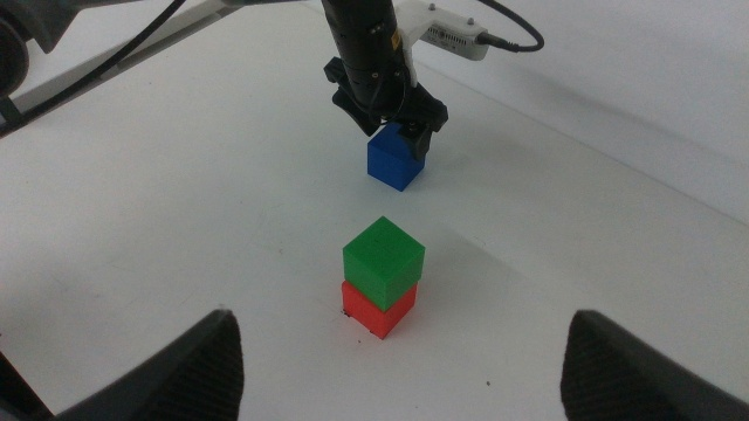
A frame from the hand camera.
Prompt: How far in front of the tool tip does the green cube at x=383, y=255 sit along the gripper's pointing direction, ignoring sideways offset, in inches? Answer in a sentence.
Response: The approach depth from the fingertips to the green cube at x=383, y=255 is about 11.5 inches.

